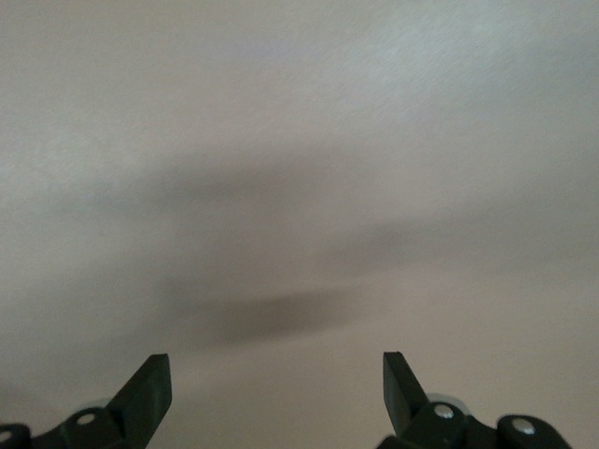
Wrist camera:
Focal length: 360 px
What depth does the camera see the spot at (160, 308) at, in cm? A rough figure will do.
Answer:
24 cm
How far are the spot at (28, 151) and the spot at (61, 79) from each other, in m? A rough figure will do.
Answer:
0.05 m
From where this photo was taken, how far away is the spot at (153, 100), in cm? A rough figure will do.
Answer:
20 cm
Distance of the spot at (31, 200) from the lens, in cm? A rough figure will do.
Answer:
22 cm
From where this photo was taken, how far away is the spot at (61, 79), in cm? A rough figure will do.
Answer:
20 cm
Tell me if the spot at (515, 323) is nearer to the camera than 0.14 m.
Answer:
no
